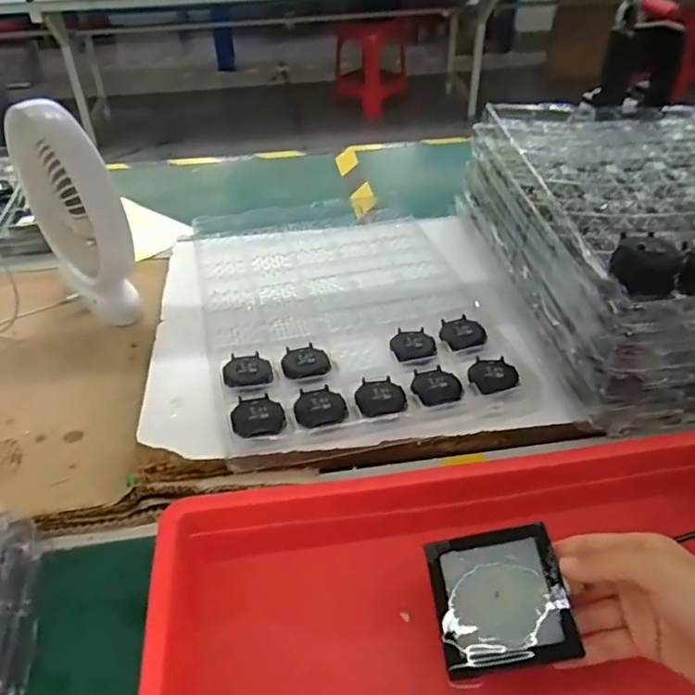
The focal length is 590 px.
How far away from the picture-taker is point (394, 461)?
21.44 inches

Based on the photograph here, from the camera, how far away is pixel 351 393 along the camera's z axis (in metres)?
0.567

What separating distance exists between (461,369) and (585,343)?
0.401 feet

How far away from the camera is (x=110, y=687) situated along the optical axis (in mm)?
421

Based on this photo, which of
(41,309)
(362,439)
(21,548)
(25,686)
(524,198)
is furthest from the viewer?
(41,309)

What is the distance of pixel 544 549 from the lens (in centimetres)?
37.3

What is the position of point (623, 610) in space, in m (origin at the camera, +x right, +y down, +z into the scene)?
(0.167, 0.159, 0.358)

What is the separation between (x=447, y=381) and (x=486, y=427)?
0.199 ft

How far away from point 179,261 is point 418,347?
1.139 ft

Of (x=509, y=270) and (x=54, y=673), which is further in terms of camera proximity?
(x=509, y=270)

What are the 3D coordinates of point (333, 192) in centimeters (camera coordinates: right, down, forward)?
(-2.5, -26.6, 101.3)

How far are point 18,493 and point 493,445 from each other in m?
0.419

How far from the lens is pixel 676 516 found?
0.466 metres

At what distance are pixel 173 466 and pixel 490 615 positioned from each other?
0.291 m

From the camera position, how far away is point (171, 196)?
43.20 inches

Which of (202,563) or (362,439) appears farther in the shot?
(362,439)

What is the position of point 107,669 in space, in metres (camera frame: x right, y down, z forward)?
(-0.175, 0.235, 0.431)

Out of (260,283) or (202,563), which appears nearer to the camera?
(202,563)

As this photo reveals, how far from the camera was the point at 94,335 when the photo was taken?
27.28 inches

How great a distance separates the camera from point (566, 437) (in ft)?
1.798

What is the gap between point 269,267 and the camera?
2.494 feet

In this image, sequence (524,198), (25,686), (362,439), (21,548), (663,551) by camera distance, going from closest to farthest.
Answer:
1. (663,551)
2. (25,686)
3. (21,548)
4. (362,439)
5. (524,198)

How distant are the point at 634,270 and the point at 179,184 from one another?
86.1 cm
